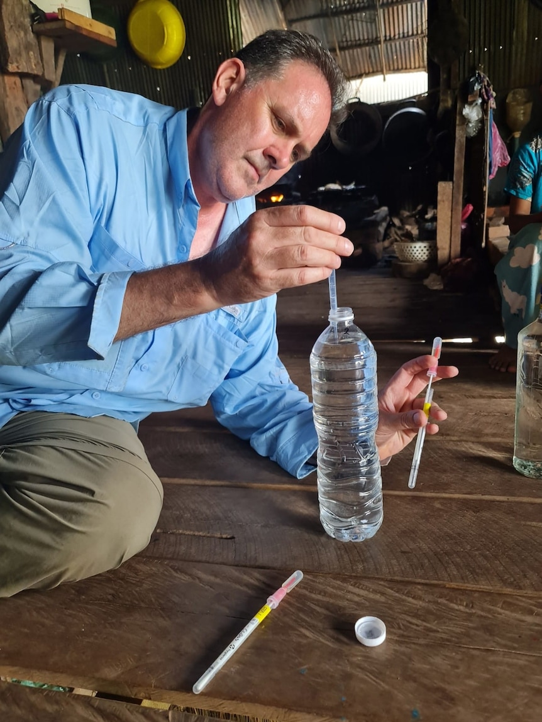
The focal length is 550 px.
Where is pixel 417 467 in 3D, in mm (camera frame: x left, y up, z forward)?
(-381, -276, 1424)

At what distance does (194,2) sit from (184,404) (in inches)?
214

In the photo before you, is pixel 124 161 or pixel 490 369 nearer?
pixel 124 161

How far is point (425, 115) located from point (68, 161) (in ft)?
17.1

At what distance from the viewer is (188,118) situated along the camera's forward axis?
1479 mm

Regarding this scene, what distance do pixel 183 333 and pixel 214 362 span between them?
4.9 inches

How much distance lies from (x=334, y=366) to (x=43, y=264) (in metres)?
0.78

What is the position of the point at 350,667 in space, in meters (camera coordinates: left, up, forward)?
(-0.12, -0.48, 0.86)

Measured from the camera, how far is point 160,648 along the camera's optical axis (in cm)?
92

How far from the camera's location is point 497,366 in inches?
88.3

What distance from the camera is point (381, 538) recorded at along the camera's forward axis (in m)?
1.17

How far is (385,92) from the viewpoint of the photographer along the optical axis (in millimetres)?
7211

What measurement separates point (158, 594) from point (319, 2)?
6837 mm

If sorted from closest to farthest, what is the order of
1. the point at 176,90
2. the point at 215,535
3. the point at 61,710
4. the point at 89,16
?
the point at 61,710, the point at 215,535, the point at 89,16, the point at 176,90

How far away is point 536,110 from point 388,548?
5.32m

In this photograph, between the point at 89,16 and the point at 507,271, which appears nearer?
the point at 507,271

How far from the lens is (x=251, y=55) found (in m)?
1.35

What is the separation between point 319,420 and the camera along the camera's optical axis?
143 cm

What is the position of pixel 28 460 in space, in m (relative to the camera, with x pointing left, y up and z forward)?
(0.49, -0.20, 1.11)

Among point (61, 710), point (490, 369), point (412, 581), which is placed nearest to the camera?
point (61, 710)

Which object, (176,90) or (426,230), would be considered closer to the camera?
(426,230)

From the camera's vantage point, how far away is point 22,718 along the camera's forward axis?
838 millimetres

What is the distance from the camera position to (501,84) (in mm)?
5125
